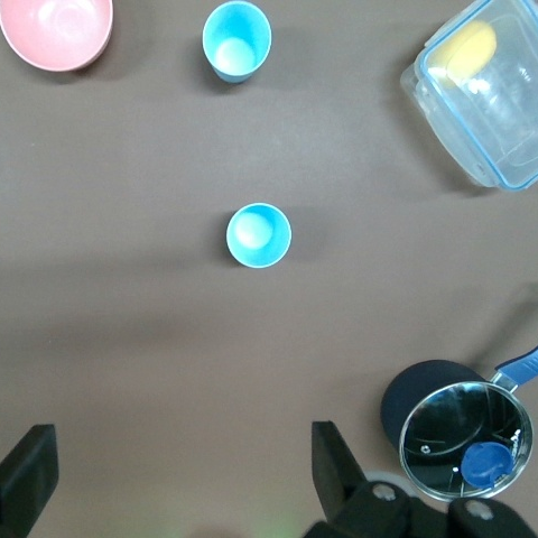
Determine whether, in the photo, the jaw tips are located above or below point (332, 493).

Above

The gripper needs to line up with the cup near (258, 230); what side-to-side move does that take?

7.3 cm right

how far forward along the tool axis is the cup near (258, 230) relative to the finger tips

42.4 cm

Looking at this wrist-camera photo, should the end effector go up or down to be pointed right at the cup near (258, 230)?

Up

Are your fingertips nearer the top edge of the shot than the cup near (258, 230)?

No

